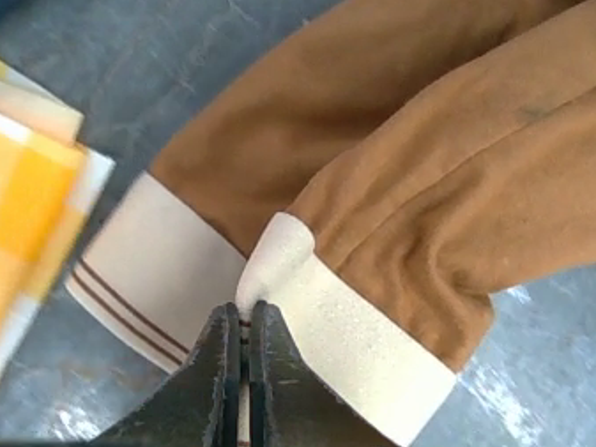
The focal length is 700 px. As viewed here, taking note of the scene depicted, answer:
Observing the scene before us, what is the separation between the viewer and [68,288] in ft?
0.601

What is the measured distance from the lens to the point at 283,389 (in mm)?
97

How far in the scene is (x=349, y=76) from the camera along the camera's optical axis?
0.187 metres

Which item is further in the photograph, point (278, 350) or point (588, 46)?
point (588, 46)

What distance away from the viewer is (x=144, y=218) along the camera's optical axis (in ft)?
0.578

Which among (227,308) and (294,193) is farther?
(294,193)

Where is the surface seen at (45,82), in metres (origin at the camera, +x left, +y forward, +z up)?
(0.069, 0.186, 0.039)

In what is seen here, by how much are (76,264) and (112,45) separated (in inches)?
2.40

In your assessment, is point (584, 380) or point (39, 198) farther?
point (584, 380)

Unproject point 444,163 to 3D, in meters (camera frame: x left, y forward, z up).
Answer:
(-0.035, 0.168, 0.014)

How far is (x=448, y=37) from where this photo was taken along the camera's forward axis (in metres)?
0.191

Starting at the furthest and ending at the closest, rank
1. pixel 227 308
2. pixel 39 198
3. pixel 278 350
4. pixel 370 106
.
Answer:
pixel 370 106
pixel 39 198
pixel 227 308
pixel 278 350

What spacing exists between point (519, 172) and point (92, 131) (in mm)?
111

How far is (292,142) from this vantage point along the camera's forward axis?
0.185 metres

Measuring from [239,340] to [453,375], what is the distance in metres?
0.075

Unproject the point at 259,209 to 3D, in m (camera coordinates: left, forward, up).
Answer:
(0.010, 0.182, 0.004)

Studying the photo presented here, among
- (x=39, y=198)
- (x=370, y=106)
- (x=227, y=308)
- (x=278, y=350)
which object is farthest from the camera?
(x=370, y=106)

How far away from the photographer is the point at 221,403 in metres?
0.092

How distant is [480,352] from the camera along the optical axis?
201 millimetres

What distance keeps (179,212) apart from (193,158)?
15mm

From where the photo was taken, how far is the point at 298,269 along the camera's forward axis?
15.8 cm

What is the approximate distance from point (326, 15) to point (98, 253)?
8.7 centimetres

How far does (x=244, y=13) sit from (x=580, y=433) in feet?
0.509
